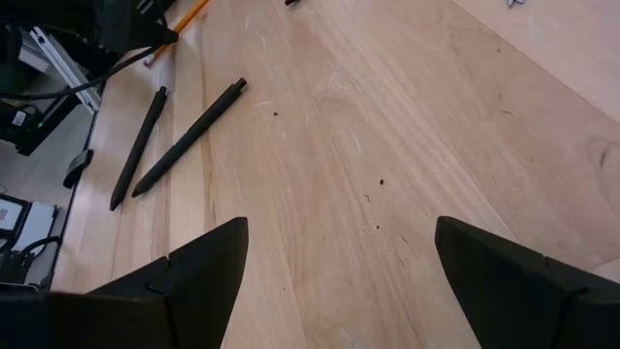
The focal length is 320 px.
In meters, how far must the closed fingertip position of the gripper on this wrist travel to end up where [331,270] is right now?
0.042

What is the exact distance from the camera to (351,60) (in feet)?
0.651

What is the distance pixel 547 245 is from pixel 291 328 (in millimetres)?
107

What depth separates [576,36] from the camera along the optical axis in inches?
4.97

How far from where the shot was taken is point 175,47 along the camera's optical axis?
40.1cm

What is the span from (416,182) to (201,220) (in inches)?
5.73

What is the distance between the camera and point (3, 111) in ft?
1.916

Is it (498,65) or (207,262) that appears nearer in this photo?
(207,262)

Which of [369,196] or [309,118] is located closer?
[369,196]

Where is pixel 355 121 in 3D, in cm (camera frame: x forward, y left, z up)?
(17.4, -2.4, 3.1)

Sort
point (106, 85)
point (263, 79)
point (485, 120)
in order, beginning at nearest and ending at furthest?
point (485, 120), point (263, 79), point (106, 85)

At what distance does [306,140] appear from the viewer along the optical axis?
19.0 cm

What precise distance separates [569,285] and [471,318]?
0.109ft

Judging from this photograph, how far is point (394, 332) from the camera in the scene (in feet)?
0.387

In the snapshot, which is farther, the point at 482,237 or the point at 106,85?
the point at 106,85

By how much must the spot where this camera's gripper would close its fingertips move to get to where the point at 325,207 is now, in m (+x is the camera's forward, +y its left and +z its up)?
(0.051, 0.003, 0.003)

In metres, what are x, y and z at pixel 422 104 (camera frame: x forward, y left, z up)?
(0.154, -0.055, 0.036)

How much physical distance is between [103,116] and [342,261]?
0.464m

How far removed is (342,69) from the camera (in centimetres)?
20.0

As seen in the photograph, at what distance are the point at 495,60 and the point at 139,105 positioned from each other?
38.6 cm

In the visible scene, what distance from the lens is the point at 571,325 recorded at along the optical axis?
0.188ft

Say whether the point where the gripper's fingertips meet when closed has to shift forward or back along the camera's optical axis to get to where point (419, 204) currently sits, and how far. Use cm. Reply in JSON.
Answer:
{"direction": "forward", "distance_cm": 2.5}

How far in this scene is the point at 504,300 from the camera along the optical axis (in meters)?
0.074

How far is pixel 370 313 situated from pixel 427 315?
0.022m

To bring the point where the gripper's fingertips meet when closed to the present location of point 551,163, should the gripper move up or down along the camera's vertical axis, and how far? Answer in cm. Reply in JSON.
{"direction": "up", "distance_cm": 2.3}

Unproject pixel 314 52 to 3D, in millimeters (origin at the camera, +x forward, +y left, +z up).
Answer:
(224, -2, 89)

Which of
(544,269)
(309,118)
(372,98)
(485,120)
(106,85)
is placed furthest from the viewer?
(106,85)
